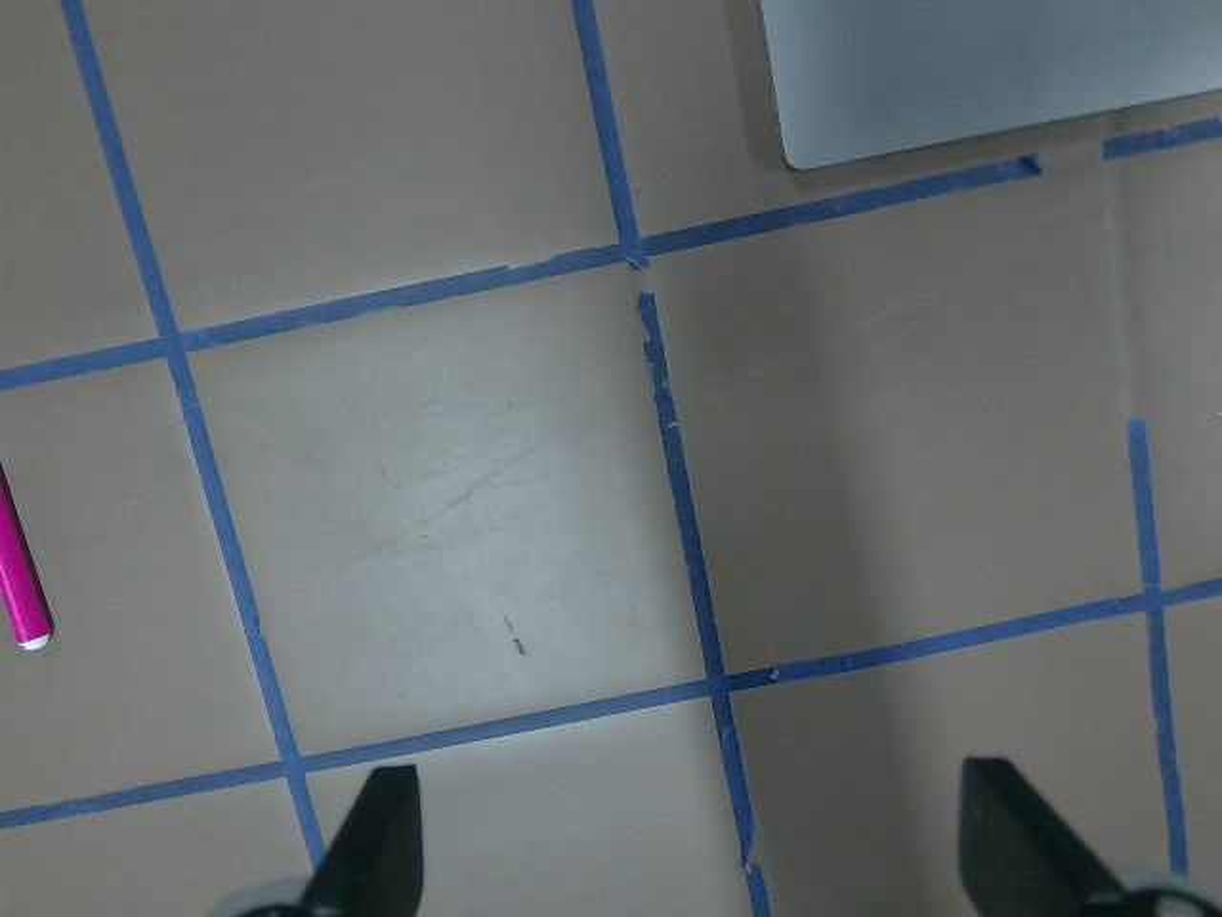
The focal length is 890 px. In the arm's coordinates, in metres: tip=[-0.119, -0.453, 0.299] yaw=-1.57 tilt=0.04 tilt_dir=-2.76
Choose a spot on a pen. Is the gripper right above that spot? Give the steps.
Pen: at (20, 581)
Spot straight below the gripper: (635, 484)
Offset right in the image ≈ -0.326 m
Offset up in the image ≈ -0.043 m
Image right, in the arm's axes = (cos(yaw), sin(yaw)) = (cos(-1.57), sin(-1.57)) = (0.001, -1.000)
Image up, in the arm's axes = (-sin(yaw), cos(yaw)) = (1.000, 0.001)
Move = offset right × image right + offset up × image up = -0.326 × (0.001, -1.000) + (-0.043) × (1.000, 0.001) = (-0.043, 0.326) m
Target = tip + move = (-0.119, -0.453) + (-0.043, 0.326) = (-0.162, -0.127) m
Distance to move = √((-0.043)² + 0.326²) = 0.329 m
Lined up (within 0.02 m)? 0.329 ≥ 0.02, so no
